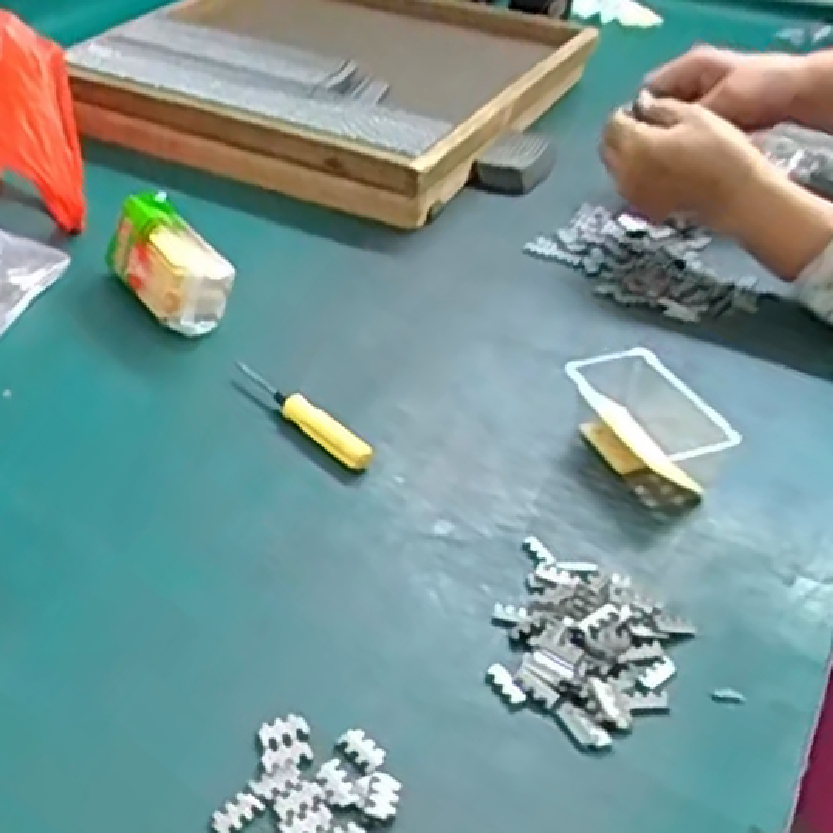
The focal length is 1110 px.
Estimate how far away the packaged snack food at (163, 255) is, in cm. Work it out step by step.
Edges: (121, 212), (221, 319)
Actual span parallel to the image plane ~ 10.3 cm
Apparent span = sqrt((221 - 121)**2 + (319 - 212)**2) = 146 px
Distance = focal length * actual span / apparent span = 1110 * 10.3 / 146 = 78.3 cm
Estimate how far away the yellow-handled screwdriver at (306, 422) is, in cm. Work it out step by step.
Edges: (236, 364), (369, 464)
Actual span parallel to the image plane ~ 10.1 cm
Apparent span = sqrt((369 - 236)**2 + (464 - 364)**2) = 166 px
Distance = focal length * actual span / apparent span = 1110 * 10.1 / 166 = 67.5 cm
